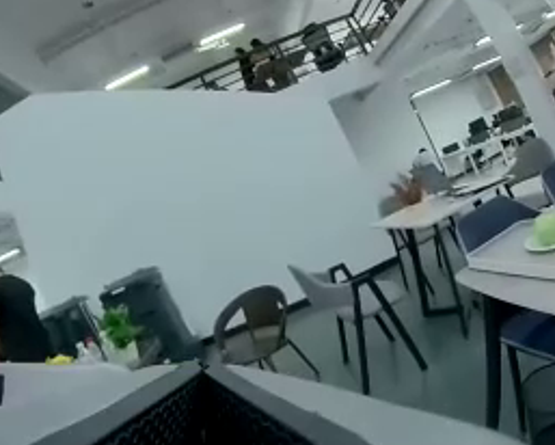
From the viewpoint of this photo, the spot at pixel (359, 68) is 541 cm away.
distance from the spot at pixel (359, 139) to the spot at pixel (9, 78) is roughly 668 cm
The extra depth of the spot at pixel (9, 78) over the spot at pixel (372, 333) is 174 cm.
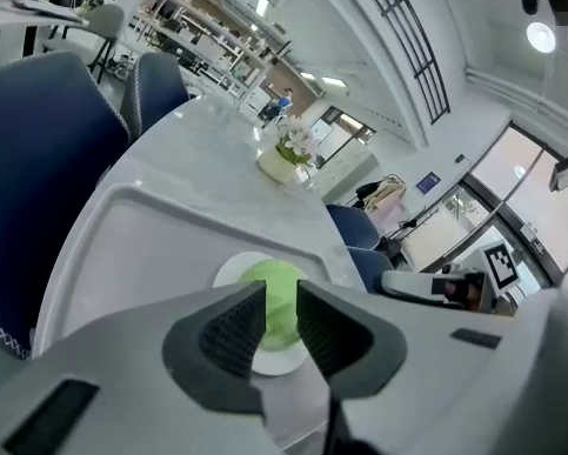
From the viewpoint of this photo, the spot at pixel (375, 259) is 64 cm away.
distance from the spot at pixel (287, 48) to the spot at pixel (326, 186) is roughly 321 cm
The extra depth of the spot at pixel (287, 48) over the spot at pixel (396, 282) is 141 cm.
